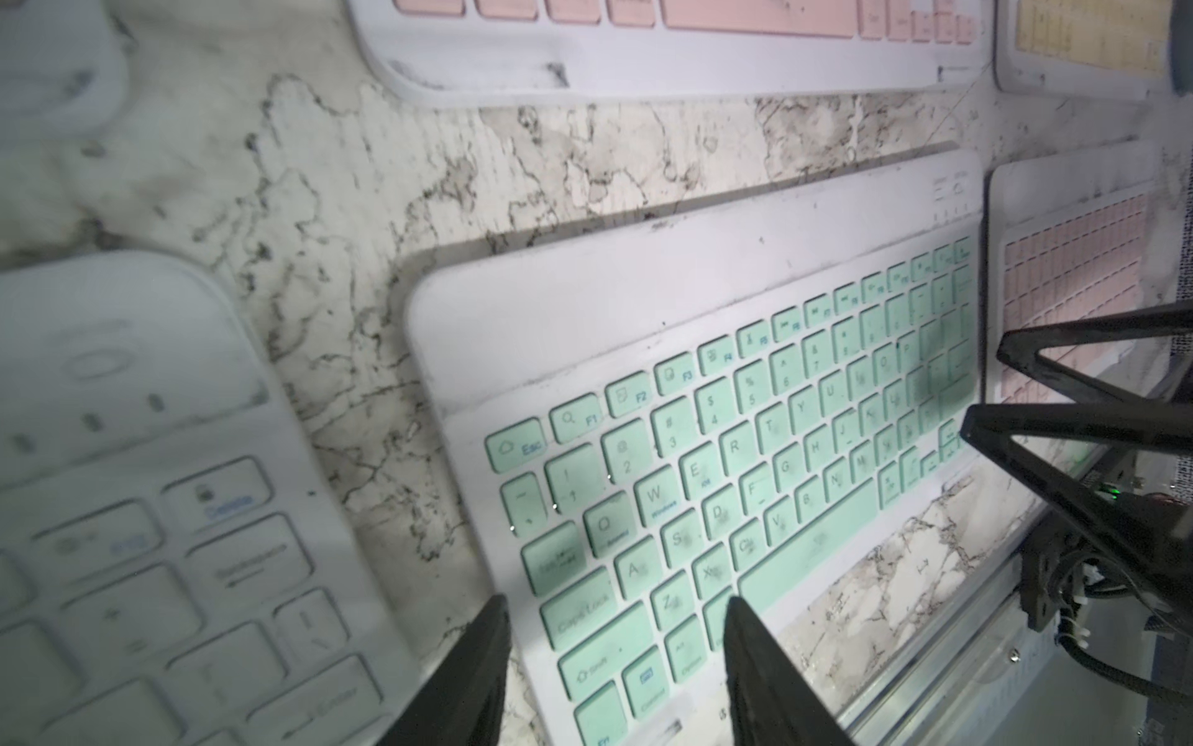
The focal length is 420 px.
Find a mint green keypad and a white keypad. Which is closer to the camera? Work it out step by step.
Mint green keypad: pixel (702, 470), depth ≈ 13.4 cm
White keypad: pixel (312, 630), depth ≈ 8.8 cm
Compare the depths: 8.8 < 13.4
Closer to the camera: white keypad
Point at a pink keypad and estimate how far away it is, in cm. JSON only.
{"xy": [1070, 270], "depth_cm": 26.1}
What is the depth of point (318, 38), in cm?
7.8
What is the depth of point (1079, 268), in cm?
26.7
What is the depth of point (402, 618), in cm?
9.7
